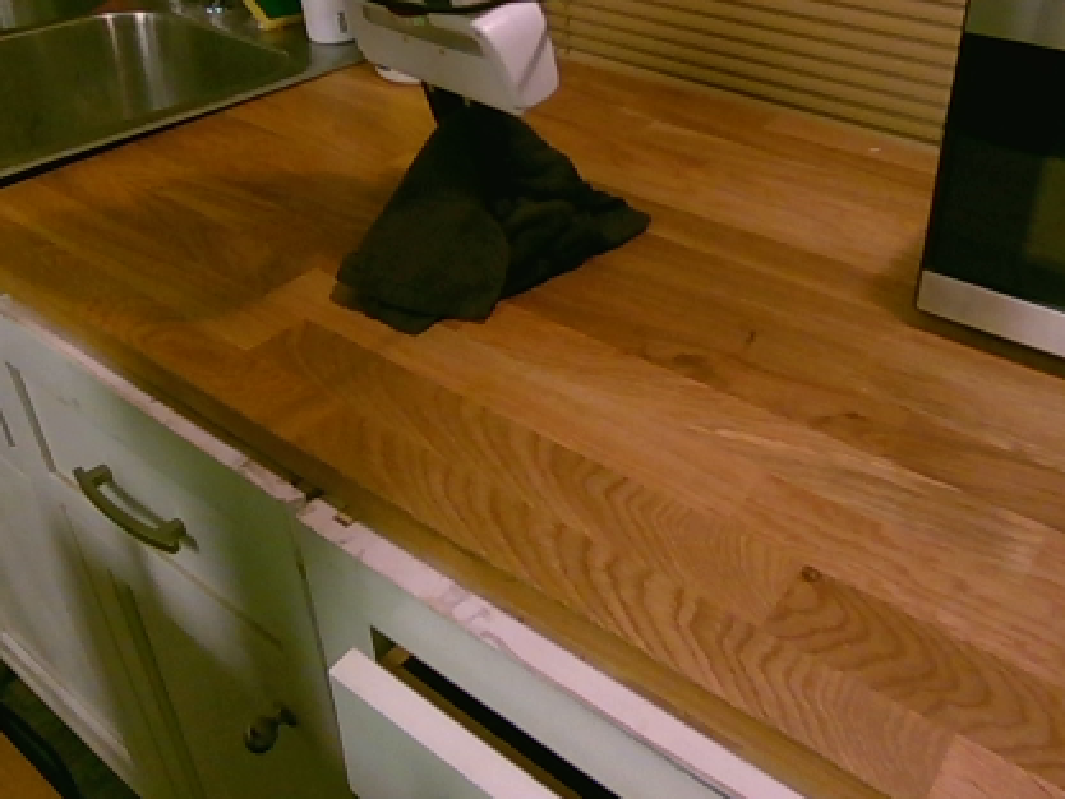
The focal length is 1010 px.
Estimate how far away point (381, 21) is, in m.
0.740
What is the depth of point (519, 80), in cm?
64.8
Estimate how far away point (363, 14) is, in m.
0.749
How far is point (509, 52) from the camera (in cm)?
63.7
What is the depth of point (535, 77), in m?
0.655
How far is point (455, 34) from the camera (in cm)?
67.4
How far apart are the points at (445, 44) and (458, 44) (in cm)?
1.4
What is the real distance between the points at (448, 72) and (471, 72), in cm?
3.0
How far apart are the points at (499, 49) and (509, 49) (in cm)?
0.7
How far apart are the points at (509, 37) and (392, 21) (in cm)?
13.6
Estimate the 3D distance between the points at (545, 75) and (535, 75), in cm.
0.9
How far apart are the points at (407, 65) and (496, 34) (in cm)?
13.7
